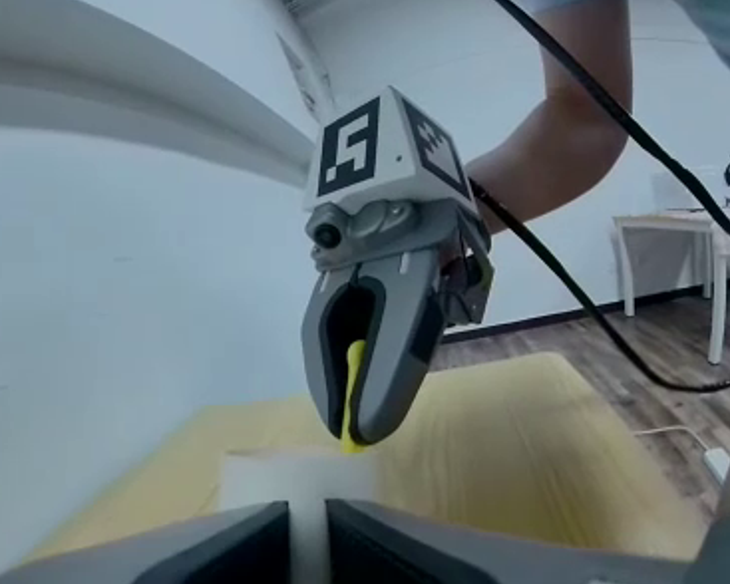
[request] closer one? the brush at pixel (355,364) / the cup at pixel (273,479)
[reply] the cup
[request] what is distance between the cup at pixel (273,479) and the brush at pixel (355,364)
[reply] 75 millimetres
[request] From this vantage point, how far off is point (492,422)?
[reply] 279 millimetres
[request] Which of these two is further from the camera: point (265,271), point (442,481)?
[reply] point (265,271)
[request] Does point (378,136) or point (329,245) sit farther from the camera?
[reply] point (329,245)
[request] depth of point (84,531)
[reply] 178 millimetres
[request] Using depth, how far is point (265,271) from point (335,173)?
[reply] 835 millimetres
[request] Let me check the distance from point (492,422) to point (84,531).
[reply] 478 millimetres
